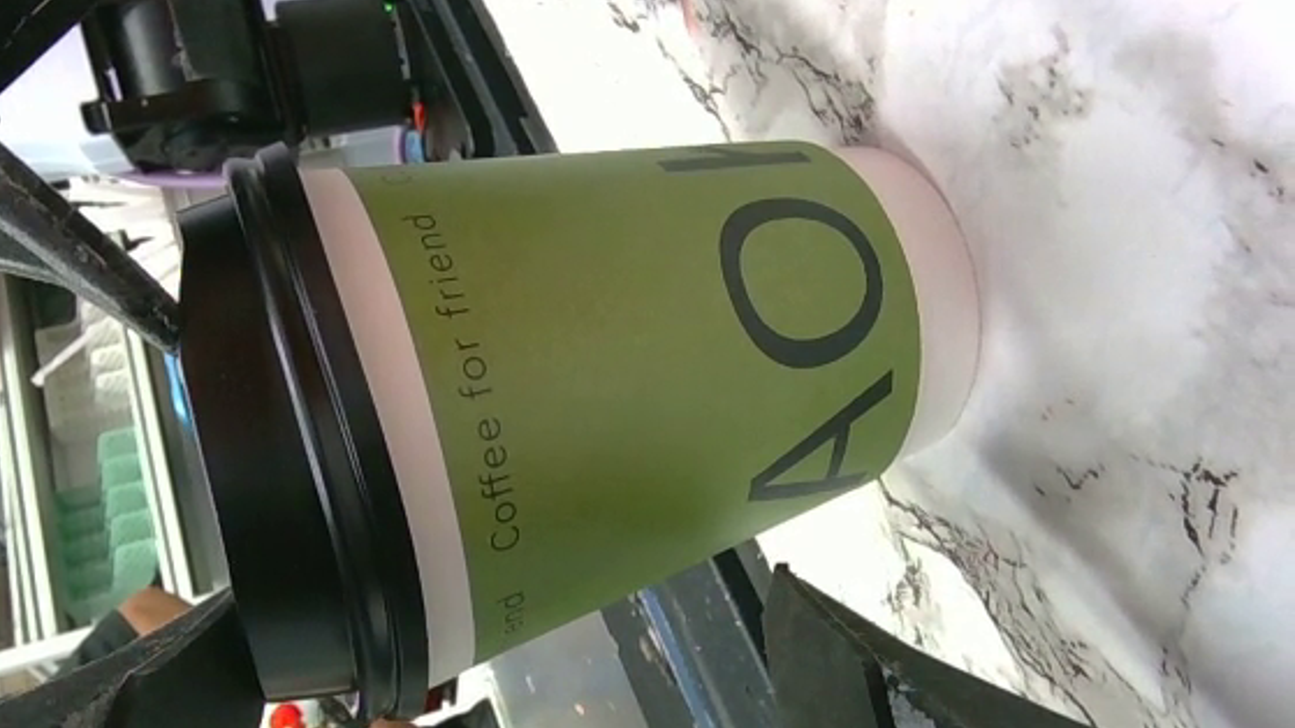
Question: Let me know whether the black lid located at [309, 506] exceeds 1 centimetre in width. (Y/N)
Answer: Y.

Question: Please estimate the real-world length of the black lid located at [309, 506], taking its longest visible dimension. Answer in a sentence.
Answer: The span of the black lid located at [309, 506] along its longest direction is 7.2 centimetres.

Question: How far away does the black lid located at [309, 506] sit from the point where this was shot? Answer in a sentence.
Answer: The distance between the lens and the black lid located at [309, 506] is 11.0 centimetres.

